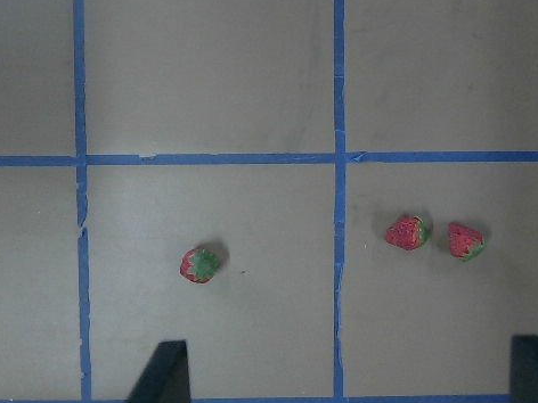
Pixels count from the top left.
the strawberry @ (x=407, y=232) sideways correction	right 7.7cm
end effector to the strawberry @ (x=407, y=232) axial	31.8cm
